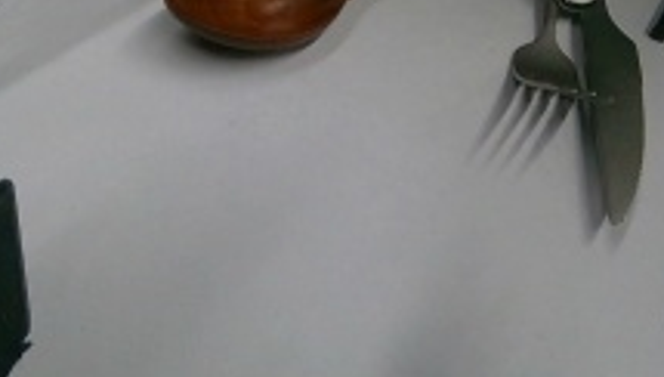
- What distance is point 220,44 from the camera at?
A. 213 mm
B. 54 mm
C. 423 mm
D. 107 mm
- A. 213 mm
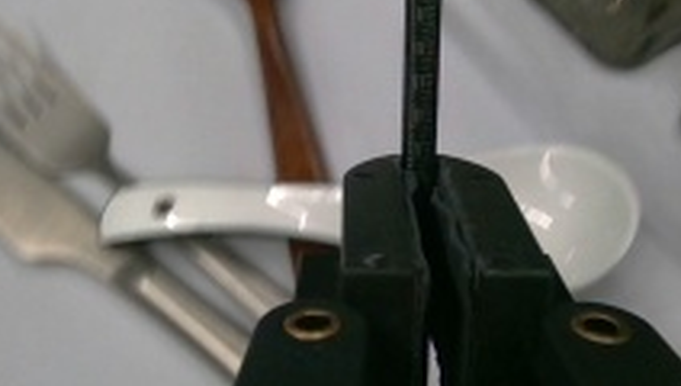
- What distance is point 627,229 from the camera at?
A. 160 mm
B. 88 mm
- A. 160 mm
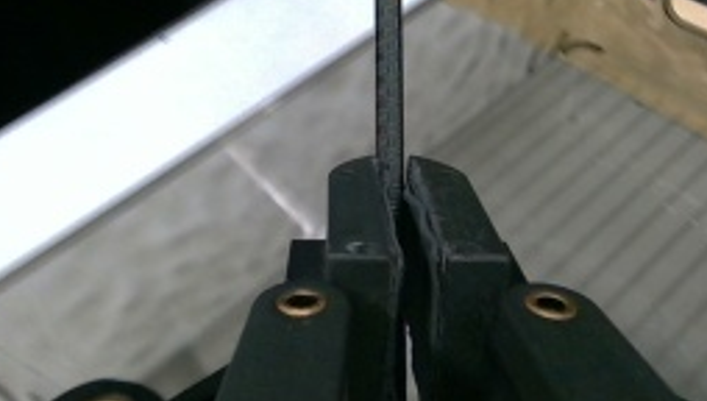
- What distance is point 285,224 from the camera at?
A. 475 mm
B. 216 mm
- B. 216 mm
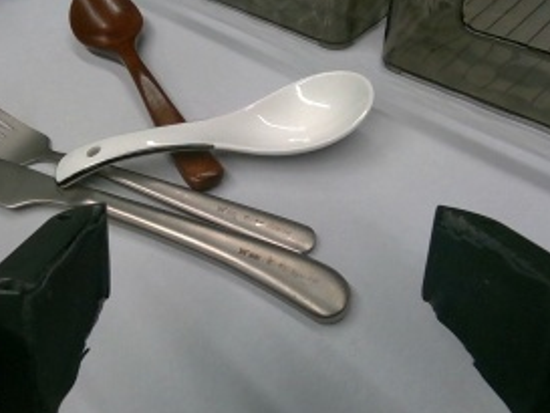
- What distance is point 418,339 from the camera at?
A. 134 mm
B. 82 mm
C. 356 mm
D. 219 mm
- A. 134 mm
